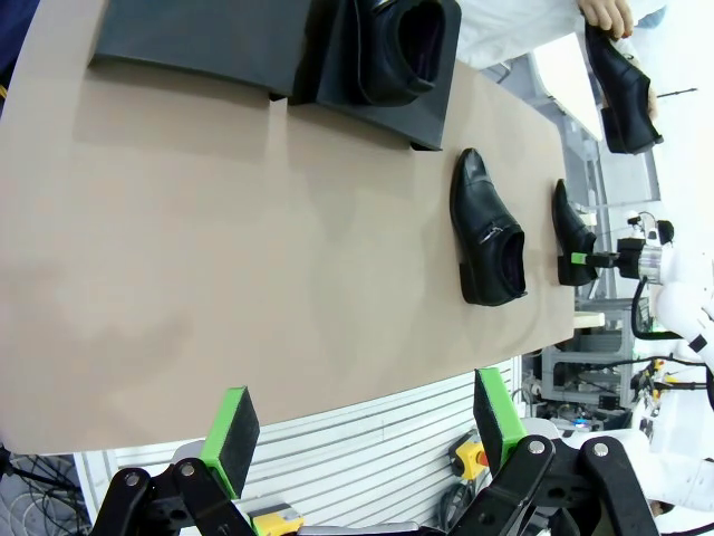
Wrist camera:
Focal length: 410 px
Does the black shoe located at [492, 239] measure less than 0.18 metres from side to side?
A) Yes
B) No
A
